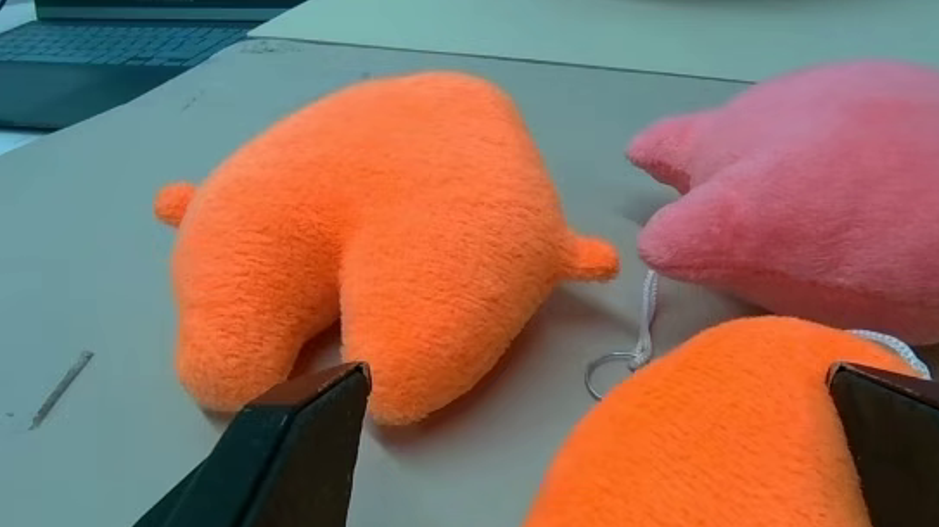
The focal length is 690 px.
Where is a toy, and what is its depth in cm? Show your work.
Location: (395, 208)
Edges: (178, 371), (541, 159)
Size in pixels = √((541 − 178)² + (371 − 159)²) = 420 px
Actual size ≈ 9.9 cm
Depth = focal length × actual size ÷ size in pixels = 690 × 9.9 ÷ 420 = 16.3 cm
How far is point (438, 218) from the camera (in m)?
0.155
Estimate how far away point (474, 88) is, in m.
0.184
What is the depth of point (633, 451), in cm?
10.3
